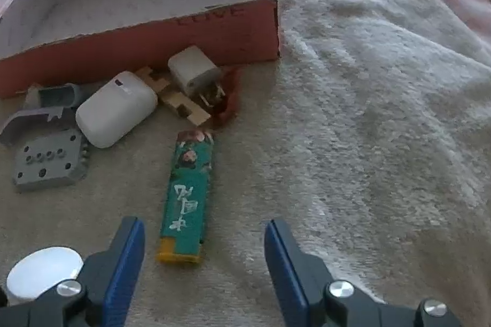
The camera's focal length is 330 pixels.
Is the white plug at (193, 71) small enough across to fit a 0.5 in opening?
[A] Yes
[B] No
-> B
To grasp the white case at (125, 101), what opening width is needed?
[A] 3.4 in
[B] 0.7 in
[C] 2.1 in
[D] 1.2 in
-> C
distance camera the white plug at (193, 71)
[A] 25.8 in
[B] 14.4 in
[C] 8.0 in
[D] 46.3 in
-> C
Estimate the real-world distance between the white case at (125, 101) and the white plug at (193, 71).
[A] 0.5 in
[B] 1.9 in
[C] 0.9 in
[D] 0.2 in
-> B
